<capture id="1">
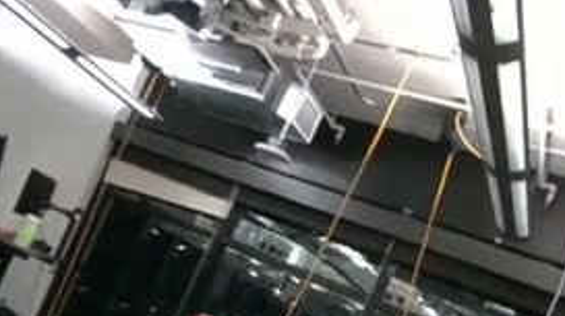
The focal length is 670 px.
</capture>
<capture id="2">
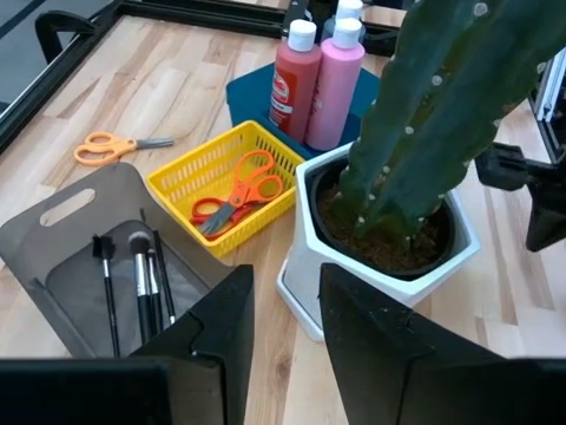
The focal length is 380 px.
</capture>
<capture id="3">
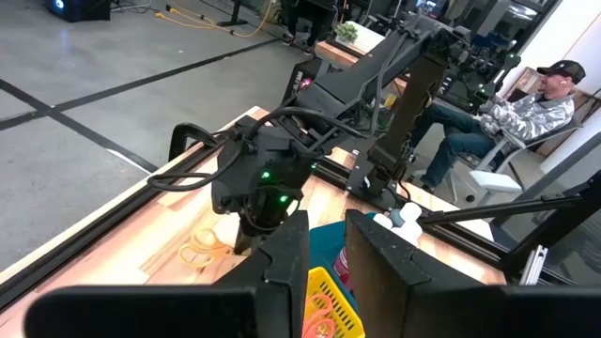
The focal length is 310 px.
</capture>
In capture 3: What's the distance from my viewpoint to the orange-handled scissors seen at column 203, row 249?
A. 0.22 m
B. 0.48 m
B.
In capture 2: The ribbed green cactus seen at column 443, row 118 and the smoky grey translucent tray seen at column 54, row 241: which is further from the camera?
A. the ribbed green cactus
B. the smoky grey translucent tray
B.
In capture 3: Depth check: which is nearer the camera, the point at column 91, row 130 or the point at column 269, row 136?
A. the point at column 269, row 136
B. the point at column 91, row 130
A.
